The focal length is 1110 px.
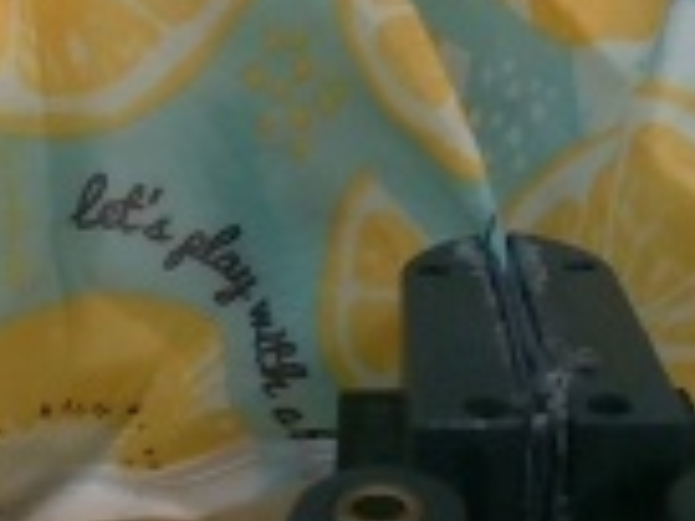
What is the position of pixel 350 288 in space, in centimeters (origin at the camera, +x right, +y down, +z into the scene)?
(0.1, 0.3, 12.6)

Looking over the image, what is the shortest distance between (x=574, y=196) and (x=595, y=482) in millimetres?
58

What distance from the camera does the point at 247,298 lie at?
0.125 metres

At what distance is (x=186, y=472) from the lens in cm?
12.6

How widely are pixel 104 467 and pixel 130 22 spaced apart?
0.049m

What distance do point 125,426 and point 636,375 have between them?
2.53 inches

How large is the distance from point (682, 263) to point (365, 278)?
37mm

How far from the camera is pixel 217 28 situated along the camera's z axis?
0.379 feet

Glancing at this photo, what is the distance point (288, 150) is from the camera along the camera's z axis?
0.398ft

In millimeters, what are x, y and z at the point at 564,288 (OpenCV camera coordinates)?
(20, 3, 99)

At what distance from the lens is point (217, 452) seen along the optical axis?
12.8 centimetres

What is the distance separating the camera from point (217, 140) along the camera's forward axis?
0.119m

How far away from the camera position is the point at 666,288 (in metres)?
0.128

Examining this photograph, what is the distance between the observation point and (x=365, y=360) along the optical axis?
0.128m

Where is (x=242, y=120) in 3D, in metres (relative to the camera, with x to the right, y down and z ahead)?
(-0.011, -0.015, 0.119)

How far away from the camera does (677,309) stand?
0.423 ft
